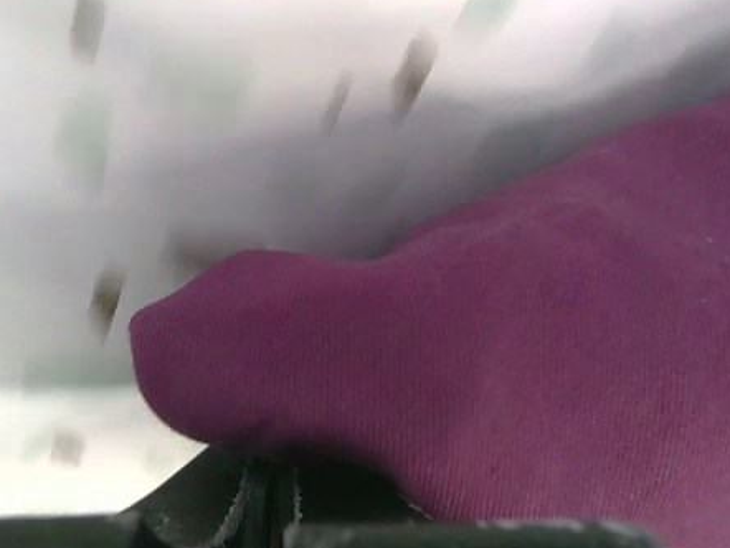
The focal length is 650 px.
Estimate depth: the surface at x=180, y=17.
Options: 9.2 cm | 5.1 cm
9.2 cm
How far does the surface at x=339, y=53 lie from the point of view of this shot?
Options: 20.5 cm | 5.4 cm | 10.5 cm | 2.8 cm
10.5 cm
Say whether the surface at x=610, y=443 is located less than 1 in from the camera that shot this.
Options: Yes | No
No
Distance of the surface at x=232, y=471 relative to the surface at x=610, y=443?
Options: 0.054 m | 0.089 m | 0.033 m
0.054 m
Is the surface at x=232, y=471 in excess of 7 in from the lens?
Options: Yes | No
No
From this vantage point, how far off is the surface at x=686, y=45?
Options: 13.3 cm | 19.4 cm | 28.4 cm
13.3 cm
